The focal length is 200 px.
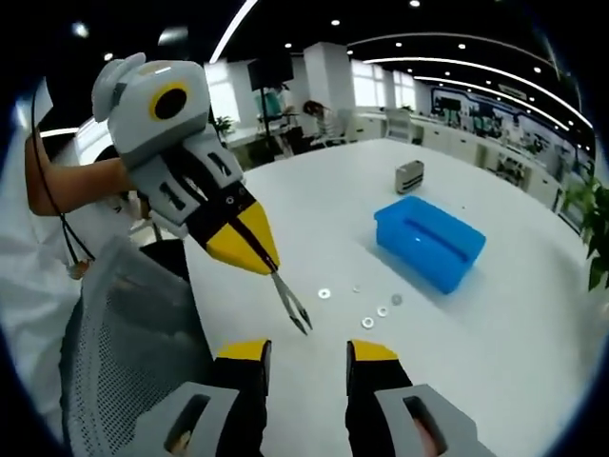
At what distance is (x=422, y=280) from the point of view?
9.94 inches

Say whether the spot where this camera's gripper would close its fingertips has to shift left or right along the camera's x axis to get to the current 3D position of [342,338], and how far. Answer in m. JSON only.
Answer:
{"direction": "right", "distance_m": 0.036}

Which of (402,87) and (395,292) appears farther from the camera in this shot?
(402,87)

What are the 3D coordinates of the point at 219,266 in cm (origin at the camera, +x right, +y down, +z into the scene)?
(-15.3, 3.9, 32.5)

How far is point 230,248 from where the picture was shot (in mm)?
122

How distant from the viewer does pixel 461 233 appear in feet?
0.87

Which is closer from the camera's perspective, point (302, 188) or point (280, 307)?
point (280, 307)

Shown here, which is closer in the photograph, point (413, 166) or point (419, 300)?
point (419, 300)

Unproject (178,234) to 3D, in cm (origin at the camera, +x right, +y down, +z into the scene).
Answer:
(-8.6, -0.6, 11.4)

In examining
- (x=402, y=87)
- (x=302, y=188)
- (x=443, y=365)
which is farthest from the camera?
(x=402, y=87)

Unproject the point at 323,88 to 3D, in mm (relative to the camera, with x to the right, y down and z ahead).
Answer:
(329, -3211, 3232)

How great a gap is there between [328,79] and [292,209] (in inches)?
163.93

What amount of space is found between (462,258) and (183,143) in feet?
1.31

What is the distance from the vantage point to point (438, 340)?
0.593 feet

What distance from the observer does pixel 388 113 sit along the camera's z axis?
2.40 m

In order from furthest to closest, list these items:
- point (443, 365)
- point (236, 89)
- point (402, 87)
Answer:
point (402, 87)
point (236, 89)
point (443, 365)

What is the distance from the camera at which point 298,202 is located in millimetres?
466

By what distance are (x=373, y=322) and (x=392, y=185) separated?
0.41m

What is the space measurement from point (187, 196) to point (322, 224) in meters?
0.29

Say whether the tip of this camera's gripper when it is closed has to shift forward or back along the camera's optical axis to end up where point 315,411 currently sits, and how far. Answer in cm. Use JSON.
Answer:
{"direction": "forward", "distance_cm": 2.0}

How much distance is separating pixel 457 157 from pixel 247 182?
8.407ft

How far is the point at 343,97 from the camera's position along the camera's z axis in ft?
11.32

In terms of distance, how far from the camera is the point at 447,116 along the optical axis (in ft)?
11.44

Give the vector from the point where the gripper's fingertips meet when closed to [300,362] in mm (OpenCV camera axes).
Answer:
(-12, 67, 66)

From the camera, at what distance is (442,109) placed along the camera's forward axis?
3.50 m

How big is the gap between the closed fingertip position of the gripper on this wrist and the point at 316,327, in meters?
0.11

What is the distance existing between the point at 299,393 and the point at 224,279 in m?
0.21
